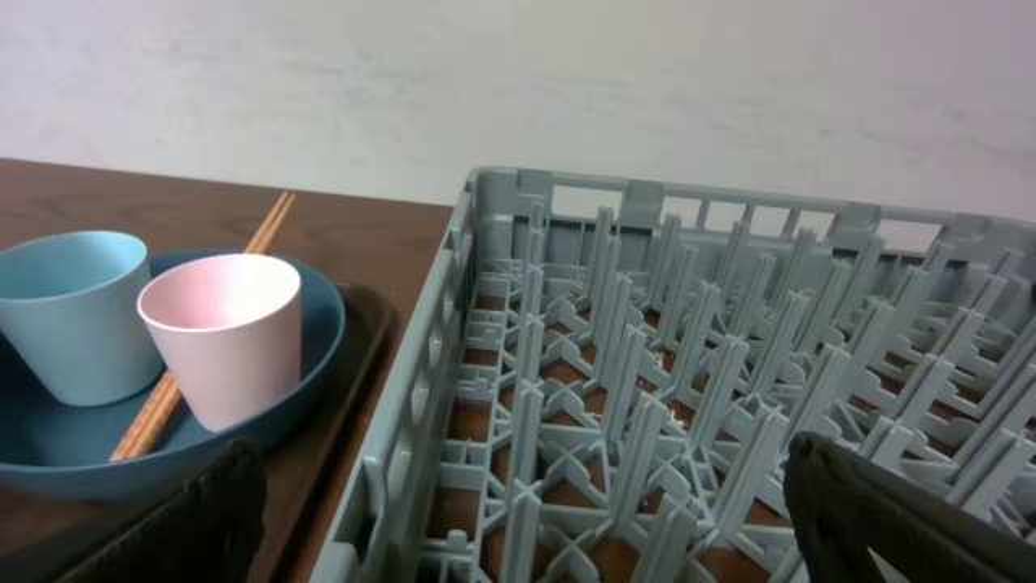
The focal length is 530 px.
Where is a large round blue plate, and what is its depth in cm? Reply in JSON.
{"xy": [59, 438], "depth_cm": 28.6}
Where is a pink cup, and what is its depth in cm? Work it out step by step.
Position in the image: (220, 306)
Endpoints: (201, 259), (276, 403)
Size in pixels = sqrt((276 - 201)^2 + (403 - 259)^2) = 162 px
Actual size ≈ 9.1 cm
Distance = focal length * actual size / size in pixels = 530 * 9.1 / 162 = 29.8 cm
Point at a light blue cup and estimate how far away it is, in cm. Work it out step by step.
Position in the image: (73, 274)
Endpoints: (66, 233), (88, 405)
Size in pixels = sqrt((88 - 66)^2 + (405 - 233)^2) = 173 px
Actual size ≈ 10.0 cm
Distance = focal length * actual size / size in pixels = 530 * 10.0 / 173 = 30.6 cm
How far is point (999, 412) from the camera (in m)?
0.303
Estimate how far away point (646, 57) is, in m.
0.508
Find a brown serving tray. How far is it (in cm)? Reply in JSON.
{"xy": [38, 517], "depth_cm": 25.1}
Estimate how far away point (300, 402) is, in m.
0.289
